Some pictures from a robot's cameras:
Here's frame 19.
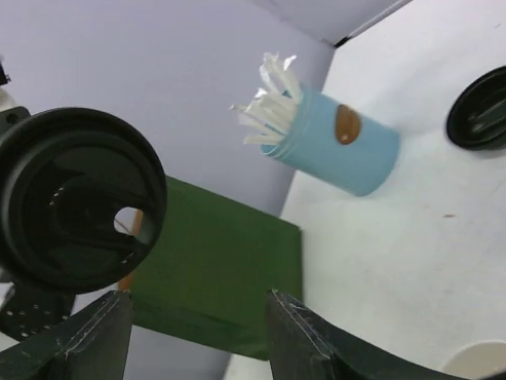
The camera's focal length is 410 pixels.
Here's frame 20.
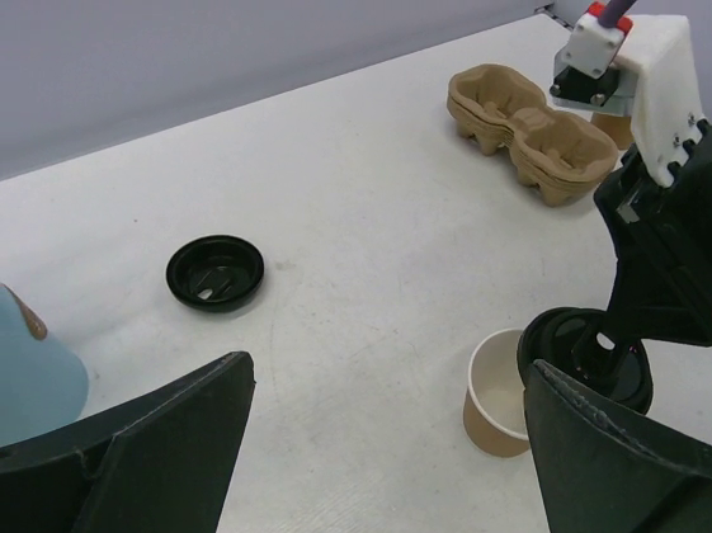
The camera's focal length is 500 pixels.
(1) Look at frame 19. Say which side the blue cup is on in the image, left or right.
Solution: right
